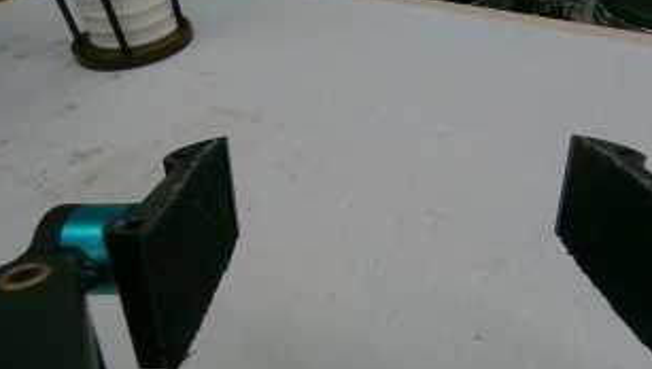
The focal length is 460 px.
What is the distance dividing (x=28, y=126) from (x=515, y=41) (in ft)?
1.266

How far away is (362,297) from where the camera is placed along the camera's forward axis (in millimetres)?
205

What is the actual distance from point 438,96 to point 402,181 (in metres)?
0.097

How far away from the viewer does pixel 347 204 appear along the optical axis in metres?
0.251

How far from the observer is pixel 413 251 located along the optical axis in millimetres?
221

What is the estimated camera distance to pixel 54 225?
0.088 meters

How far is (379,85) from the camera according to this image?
34.7 cm

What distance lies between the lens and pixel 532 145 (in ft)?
0.896

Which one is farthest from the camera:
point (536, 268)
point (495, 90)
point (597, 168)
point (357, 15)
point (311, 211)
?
point (357, 15)

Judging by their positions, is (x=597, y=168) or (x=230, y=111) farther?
(x=230, y=111)

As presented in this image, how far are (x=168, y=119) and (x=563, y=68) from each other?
296mm

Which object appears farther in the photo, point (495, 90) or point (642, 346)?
point (495, 90)

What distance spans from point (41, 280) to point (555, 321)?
0.184m

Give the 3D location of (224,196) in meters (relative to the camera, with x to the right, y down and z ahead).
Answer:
(-0.024, 0.003, 0.113)

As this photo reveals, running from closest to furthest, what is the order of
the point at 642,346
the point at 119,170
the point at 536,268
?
1. the point at 642,346
2. the point at 536,268
3. the point at 119,170

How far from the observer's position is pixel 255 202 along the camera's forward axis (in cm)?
26.0

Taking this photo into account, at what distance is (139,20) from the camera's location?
1.332 feet

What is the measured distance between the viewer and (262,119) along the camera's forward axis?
0.327 metres

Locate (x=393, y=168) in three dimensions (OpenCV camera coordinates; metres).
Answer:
(0.041, -0.009, 0.270)

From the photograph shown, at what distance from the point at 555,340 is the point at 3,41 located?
1.833 ft

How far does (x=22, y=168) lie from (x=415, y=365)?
279 mm

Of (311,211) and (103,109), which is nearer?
(311,211)

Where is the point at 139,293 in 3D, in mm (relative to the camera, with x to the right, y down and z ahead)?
(-30, 18, 76)
